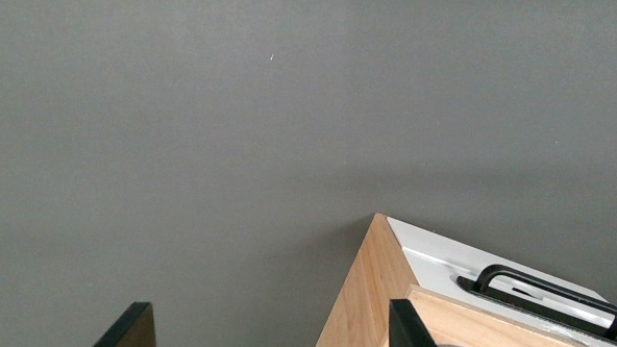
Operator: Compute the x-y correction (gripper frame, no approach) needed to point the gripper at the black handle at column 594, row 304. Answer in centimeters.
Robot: right by 32.9, down by 10.1
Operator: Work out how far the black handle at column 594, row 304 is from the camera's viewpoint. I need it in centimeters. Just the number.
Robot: 43.1
